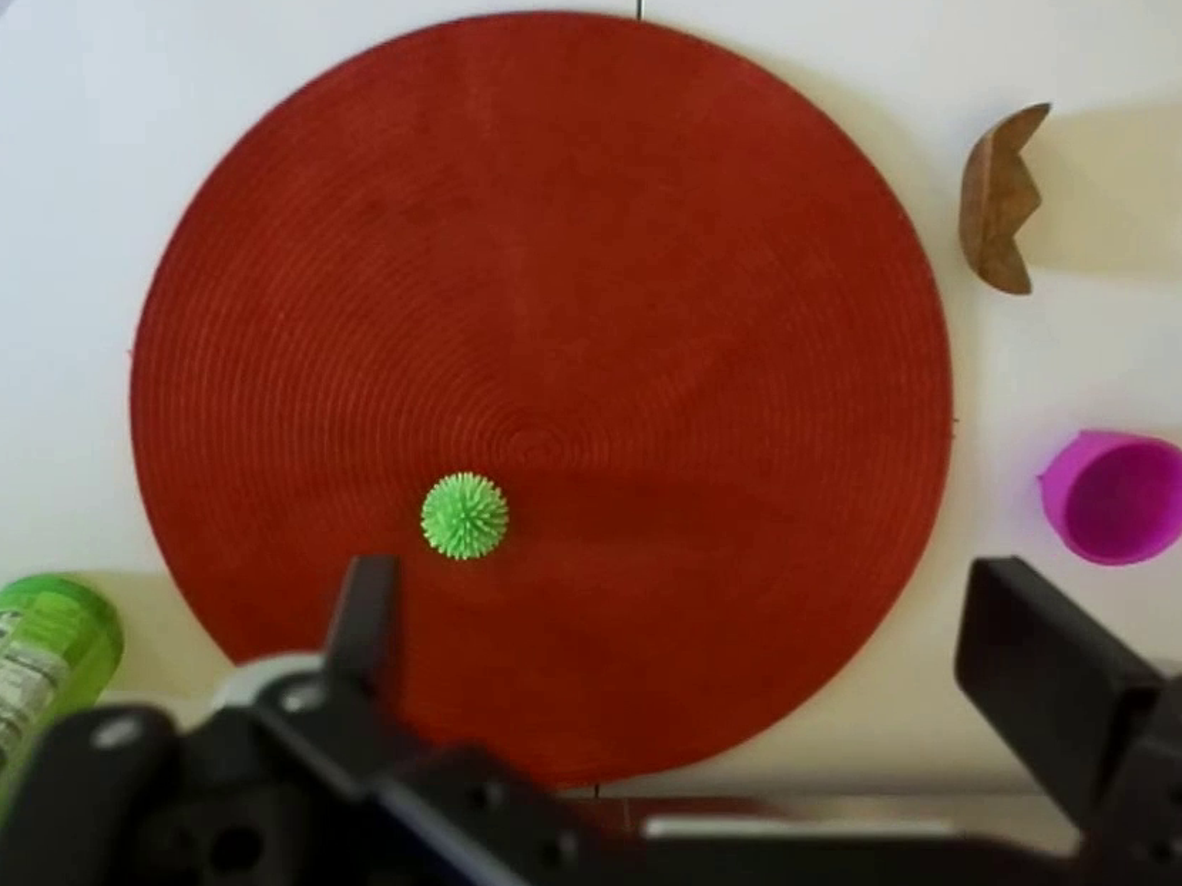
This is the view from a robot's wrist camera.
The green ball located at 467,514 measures 3.9 centimetres across.
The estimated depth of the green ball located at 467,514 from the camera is 45.4 centimetres.
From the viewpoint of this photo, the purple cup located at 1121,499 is 46.5 centimetres away.
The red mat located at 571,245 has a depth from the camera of 45.0 centimetres.
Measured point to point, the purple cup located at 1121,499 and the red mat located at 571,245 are 26.9 centimetres apart.
